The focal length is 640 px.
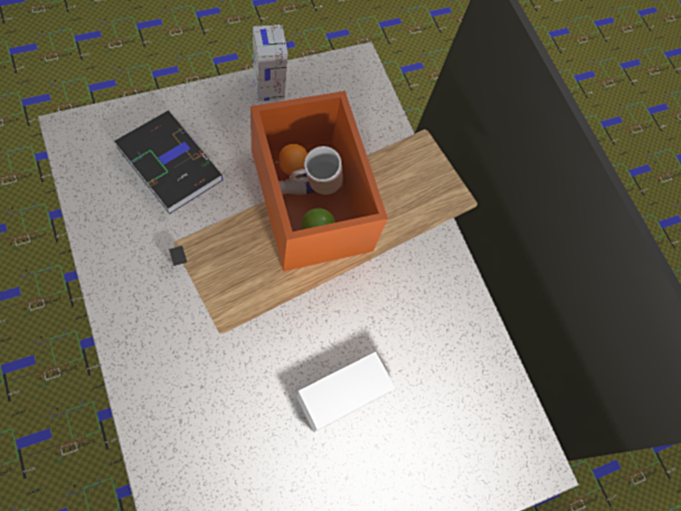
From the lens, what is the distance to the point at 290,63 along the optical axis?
1546mm

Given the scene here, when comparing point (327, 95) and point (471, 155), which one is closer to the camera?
point (327, 95)

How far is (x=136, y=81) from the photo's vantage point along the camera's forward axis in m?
2.177

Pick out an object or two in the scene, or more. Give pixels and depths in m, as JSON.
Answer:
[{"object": "mug", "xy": [321, 169], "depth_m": 1.377}, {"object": "book", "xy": [169, 161], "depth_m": 1.381}, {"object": "box", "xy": [270, 62], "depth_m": 1.369}]

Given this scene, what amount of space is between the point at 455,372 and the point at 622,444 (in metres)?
0.548

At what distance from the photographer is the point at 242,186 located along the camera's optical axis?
1.409 meters

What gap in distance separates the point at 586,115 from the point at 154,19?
1.602 metres

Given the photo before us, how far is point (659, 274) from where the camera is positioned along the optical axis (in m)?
1.253

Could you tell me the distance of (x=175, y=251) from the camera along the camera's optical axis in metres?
1.306

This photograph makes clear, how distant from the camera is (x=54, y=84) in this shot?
2.134 metres

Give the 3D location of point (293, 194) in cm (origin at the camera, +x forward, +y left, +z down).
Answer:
(139.1, 10.2, -13.3)

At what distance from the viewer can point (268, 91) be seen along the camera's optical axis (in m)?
1.464

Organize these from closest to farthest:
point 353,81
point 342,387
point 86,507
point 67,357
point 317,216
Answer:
point 342,387 < point 317,216 < point 353,81 < point 86,507 < point 67,357

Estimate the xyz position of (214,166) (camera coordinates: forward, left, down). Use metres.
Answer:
(1.390, 0.274, -0.194)

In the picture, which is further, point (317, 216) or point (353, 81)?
point (353, 81)

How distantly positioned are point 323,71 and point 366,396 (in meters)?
0.795

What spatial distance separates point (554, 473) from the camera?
4.137 ft

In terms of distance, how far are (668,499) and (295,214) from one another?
4.624 ft
